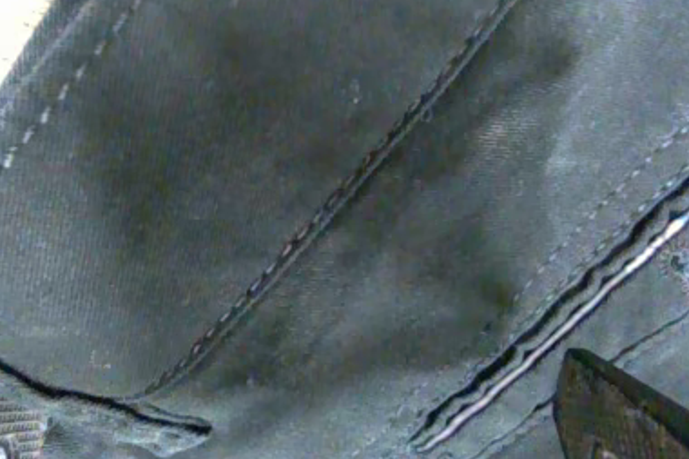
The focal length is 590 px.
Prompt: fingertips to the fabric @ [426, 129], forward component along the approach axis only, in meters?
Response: ~0.01 meters

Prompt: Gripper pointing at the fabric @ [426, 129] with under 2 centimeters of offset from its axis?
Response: nope

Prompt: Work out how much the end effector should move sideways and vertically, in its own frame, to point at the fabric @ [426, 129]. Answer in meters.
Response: right 0.02 meters / up 0.04 meters

